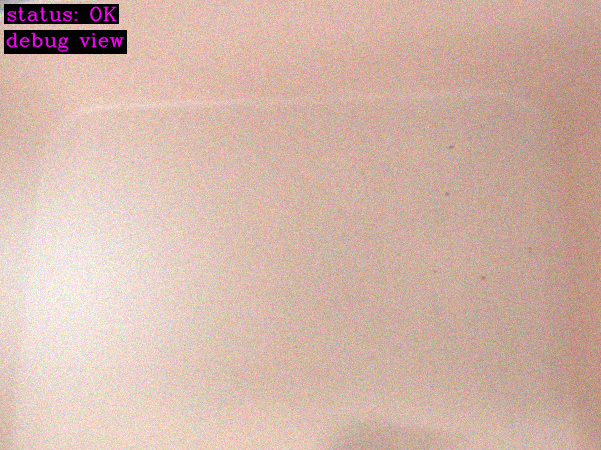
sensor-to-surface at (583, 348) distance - 6.9 inches
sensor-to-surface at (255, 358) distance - 7.3 inches
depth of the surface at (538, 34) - 7.4 inches
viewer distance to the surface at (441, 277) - 7.5 inches
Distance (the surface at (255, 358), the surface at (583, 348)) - 3.7 inches
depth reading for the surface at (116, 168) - 8.2 inches
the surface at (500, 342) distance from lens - 7.2 inches
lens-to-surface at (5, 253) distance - 7.3 inches
